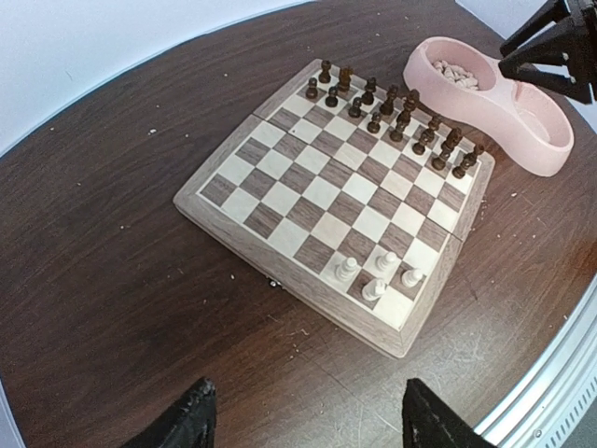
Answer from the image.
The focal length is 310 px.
From the wrist camera, does the white pawn located at [374, 289] show up left or right of the gripper?
Right
Looking at the image, how far left or right of the fingertips is the board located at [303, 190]? [millimeters]
Left by 7 millimetres
Euclidean distance, fingertips → the cream-white rook located at [347, 268]? [millimeters]
175 millimetres
Range to the white pawn located at [374, 289]? [millimeters]
257 millimetres
Would moving the gripper 110 millimetres in its pointing direction leave it still before the board? (yes/no)
Yes
